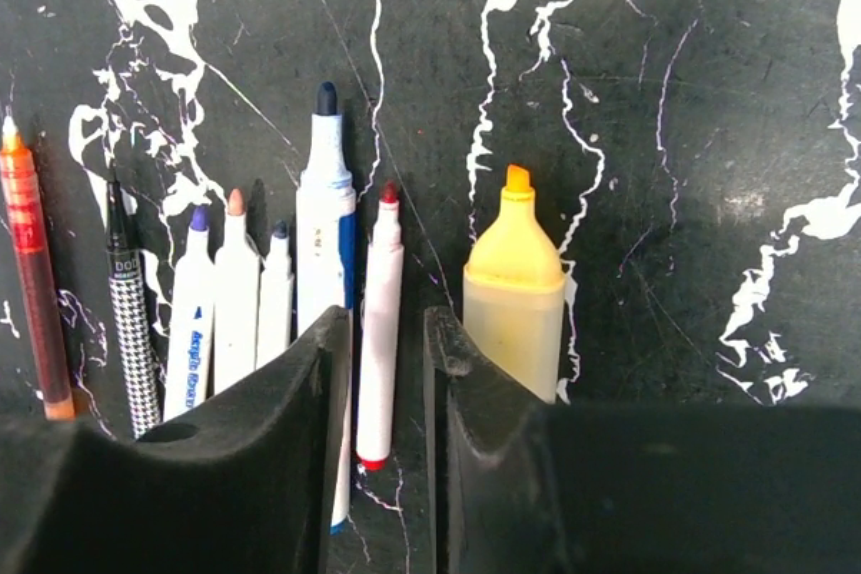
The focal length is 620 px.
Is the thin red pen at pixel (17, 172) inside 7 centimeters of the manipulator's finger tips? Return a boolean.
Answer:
false
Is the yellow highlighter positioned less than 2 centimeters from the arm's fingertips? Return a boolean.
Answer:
false
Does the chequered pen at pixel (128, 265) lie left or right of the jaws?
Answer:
left
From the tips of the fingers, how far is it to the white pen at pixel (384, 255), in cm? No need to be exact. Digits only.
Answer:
2
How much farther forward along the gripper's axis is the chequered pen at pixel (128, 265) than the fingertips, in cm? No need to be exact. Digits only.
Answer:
4
